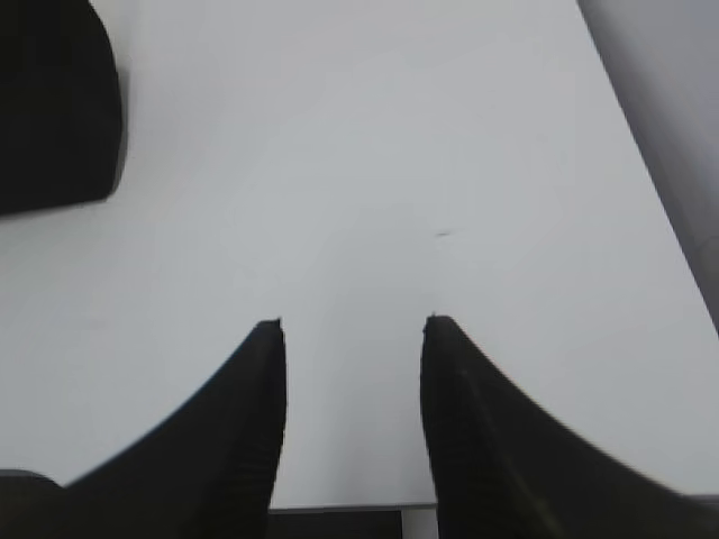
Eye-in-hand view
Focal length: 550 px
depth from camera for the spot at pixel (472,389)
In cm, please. Approx. 8.8 cm
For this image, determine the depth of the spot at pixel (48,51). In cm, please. Approx. 36.5 cm
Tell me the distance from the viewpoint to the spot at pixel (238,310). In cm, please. Approx. 35.5 cm
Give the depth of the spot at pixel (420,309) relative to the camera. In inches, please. Approx. 14.1 in
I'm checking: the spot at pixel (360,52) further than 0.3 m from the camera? Yes
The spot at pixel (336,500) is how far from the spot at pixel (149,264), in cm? Approx. 19.3 cm
